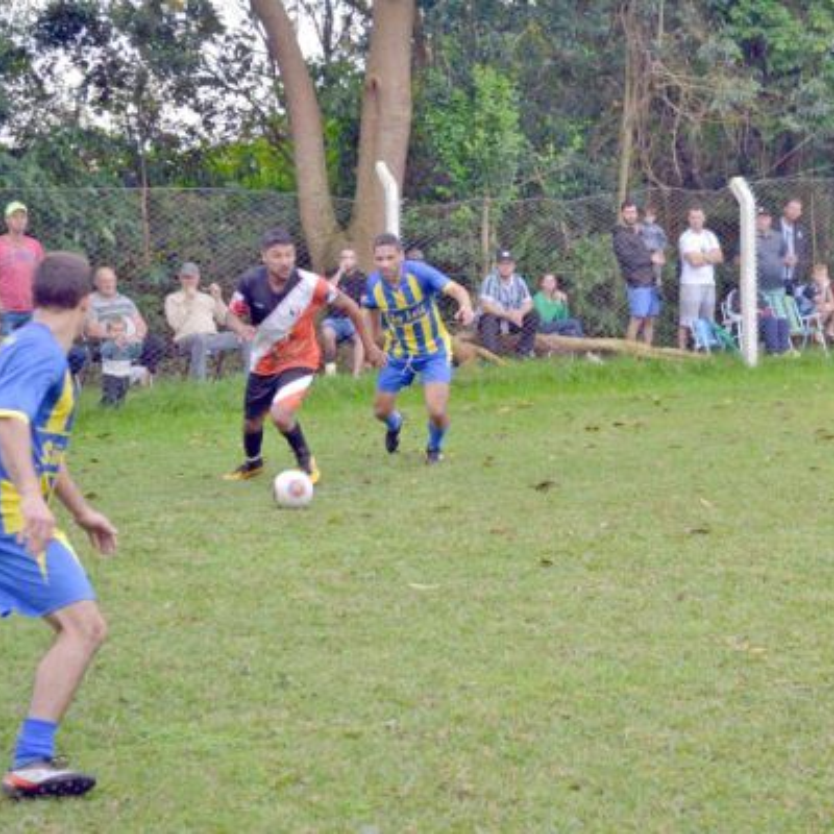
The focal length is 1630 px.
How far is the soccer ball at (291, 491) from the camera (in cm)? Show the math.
Edges: (272, 488), (314, 488)
Physical size ≈ 24.8 cm
Apparent size = 314 - 272 = 42 px
Distance from the camera = focal length × physical size / apparent size = 1630 × 24.8 / 42 = 962.5 cm
